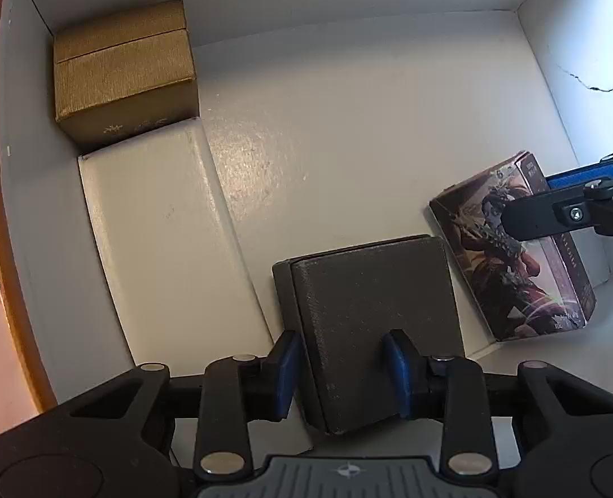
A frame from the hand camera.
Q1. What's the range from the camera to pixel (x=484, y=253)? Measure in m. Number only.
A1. 0.196

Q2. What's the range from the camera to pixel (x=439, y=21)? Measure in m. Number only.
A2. 0.235

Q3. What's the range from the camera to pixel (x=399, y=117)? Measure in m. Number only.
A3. 0.224

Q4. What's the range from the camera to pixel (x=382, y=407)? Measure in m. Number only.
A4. 0.160

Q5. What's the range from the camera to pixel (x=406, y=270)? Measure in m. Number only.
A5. 0.172

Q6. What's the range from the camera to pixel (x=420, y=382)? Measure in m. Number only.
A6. 0.101

